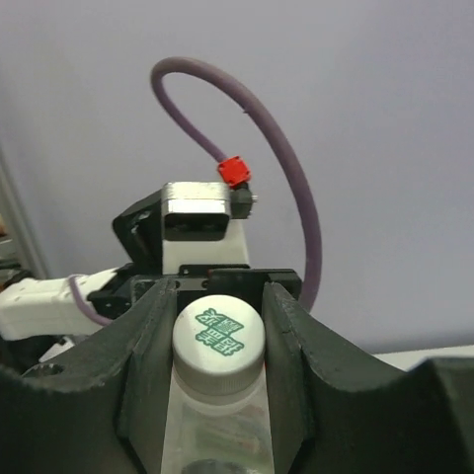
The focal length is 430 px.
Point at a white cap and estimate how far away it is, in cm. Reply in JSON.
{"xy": [217, 328], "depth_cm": 13.3}
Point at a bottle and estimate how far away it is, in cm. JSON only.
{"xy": [203, 417], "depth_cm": 14.0}
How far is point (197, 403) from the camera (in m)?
0.14
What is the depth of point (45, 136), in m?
0.66
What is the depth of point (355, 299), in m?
0.77
